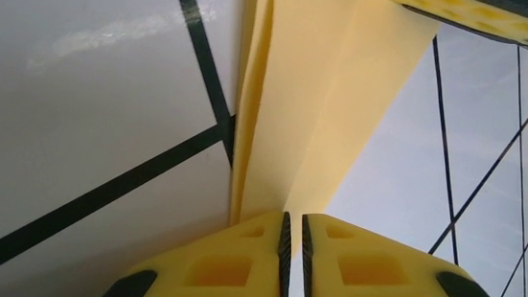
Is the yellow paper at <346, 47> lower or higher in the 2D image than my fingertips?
higher
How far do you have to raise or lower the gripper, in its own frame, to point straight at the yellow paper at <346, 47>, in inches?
up by 1.4 in
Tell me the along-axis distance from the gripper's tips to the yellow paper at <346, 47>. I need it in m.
0.037 m
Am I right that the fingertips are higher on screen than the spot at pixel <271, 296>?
yes
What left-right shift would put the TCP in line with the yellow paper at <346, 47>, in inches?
right by 0.6 in
